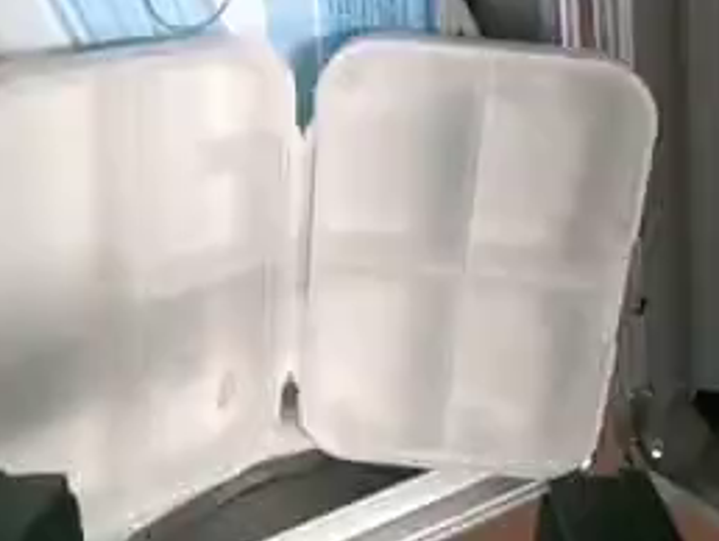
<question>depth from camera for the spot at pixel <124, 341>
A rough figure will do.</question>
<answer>approx. 0.24 metres</answer>
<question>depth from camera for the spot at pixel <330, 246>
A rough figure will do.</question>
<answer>approx. 0.25 metres</answer>
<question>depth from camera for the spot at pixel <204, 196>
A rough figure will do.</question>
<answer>approx. 0.24 metres</answer>
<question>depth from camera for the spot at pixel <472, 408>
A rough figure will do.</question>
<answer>approx. 0.27 metres</answer>
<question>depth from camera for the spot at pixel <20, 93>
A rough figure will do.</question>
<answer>approx. 0.21 metres</answer>
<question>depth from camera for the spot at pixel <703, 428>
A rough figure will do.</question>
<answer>approx. 0.29 metres</answer>
